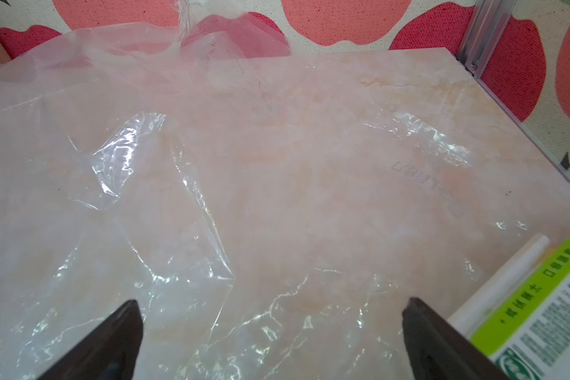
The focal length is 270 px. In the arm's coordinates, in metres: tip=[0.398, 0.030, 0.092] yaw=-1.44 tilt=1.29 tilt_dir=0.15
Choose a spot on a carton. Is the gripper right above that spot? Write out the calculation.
Carton: pixel (566, 305)
Where the gripper would land: (275, 377)
Gap right in the image ≈ 0.136 m
Gap up in the image ≈ 0.017 m
Image right, in the arm's axes = (cos(yaw), sin(yaw)) = (cos(-1.44), sin(-1.44)) = (0.130, -0.991)
Image up, in the arm's axes = (-sin(yaw), cos(yaw)) = (0.991, 0.130)
Move = gap right × image right + gap up × image up = 0.136 × (0.130, -0.991) + 0.017 × (0.991, 0.130) = (0.035, -0.133) m
Target = tip + move = (0.398, 0.030) + (0.035, -0.133) = (0.433, -0.103) m
Length of the move = √(0.035² + (-0.133)²) = 0.138 m
Lined up (within 0.02 m)? 0.138 ≥ 0.02, so no
